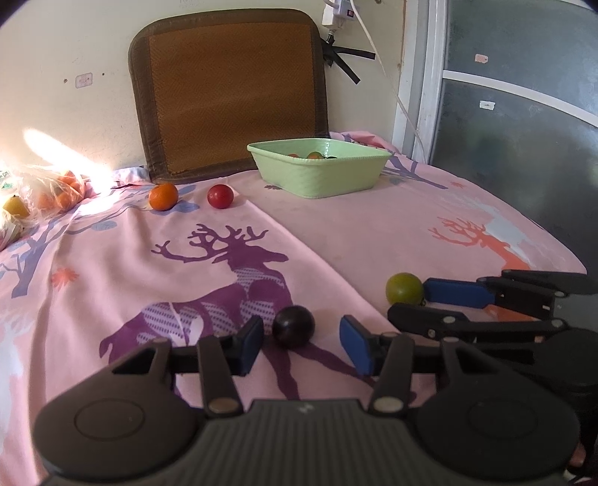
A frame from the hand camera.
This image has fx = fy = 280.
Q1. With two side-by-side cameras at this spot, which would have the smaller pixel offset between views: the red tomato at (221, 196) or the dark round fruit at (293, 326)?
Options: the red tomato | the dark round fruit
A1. the red tomato

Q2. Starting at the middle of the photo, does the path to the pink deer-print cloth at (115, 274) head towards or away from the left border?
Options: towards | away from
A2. towards

